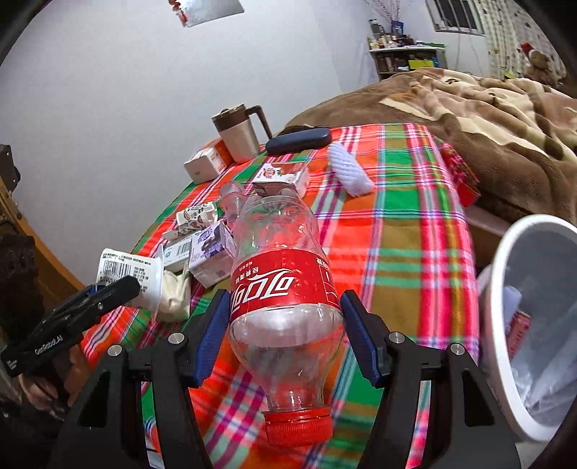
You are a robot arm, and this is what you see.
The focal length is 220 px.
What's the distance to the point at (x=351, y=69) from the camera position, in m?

around 1.430 metres

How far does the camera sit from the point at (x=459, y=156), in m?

around 0.306 metres

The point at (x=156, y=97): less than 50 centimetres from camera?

no

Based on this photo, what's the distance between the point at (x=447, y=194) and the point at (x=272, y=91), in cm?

around 129.2 centimetres

